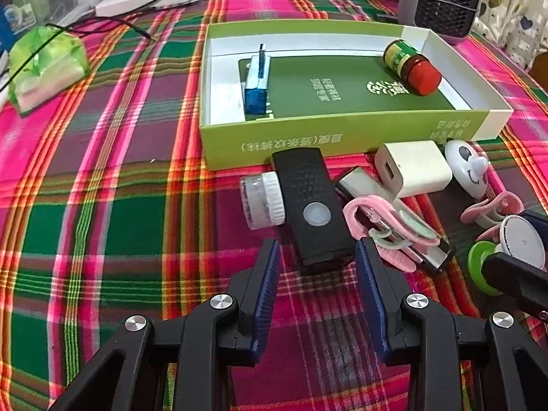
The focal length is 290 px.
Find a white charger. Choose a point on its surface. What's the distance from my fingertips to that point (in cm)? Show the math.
Where the fingertips would meet: at (314, 247), depth ≈ 13.1 cm
White charger: at (411, 168), depth ≈ 16.0 cm
Forward = object depth - fingertip depth = 16.0 - 13.1 = 2.9 cm
Right of the fingertips ≈ 5.5 cm
Down from the fingertips ≈ -3.6 cm
Distance = √(forward² + right² + down²) = √(2.9² + 5.5² + (-3.6)²) = 7.2 cm
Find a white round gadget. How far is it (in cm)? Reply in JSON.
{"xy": [521, 241], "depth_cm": 11.0}
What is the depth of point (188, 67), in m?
0.234
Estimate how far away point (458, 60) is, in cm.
25.2
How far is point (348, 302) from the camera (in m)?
0.127
